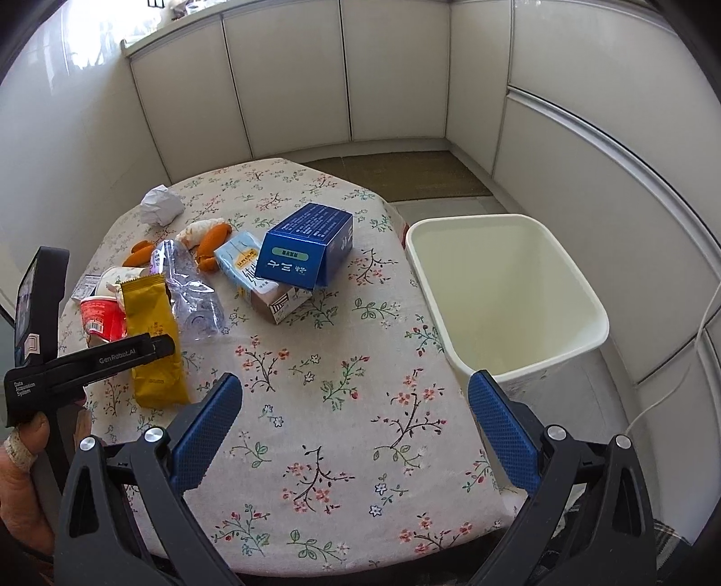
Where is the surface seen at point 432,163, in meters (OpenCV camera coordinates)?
(0.311, -0.539, 0.996)

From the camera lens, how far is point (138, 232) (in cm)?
39.7

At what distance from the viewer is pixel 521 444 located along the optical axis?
0.206 ft

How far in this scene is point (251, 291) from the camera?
0.251 m

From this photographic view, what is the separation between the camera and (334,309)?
270 millimetres

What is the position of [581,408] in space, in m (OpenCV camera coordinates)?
(0.468, 0.229, 0.398)

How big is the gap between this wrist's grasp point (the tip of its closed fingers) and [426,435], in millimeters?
105

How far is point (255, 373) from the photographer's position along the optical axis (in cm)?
23.2

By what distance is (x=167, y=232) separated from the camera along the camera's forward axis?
379 millimetres

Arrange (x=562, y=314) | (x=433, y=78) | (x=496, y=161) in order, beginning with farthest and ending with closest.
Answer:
(x=433, y=78), (x=496, y=161), (x=562, y=314)

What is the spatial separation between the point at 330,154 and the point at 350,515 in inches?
45.60

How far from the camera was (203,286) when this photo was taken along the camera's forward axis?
27.4cm

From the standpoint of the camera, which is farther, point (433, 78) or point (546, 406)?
point (433, 78)

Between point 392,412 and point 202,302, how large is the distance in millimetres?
200

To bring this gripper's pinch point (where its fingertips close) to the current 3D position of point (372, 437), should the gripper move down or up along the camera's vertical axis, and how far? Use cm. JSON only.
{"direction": "down", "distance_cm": 6.9}

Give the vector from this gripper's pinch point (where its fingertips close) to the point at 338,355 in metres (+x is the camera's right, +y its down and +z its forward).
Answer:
(-0.016, 0.014, 0.110)

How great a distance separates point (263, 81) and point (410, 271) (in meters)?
0.934

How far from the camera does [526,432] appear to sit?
0.214ft

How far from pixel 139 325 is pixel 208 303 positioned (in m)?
0.080

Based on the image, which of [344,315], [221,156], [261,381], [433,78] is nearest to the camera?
[261,381]

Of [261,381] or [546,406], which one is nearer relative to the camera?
[261,381]

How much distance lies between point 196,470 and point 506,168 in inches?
35.26

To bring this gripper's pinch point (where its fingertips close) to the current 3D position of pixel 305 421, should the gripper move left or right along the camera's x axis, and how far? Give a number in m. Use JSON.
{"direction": "left", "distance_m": 0.041}

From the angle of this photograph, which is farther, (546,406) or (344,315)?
(546,406)

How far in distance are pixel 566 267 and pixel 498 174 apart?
0.570 m

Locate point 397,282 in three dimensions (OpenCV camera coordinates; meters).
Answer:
(0.043, -0.015, 0.282)

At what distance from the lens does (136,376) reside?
0.204 metres
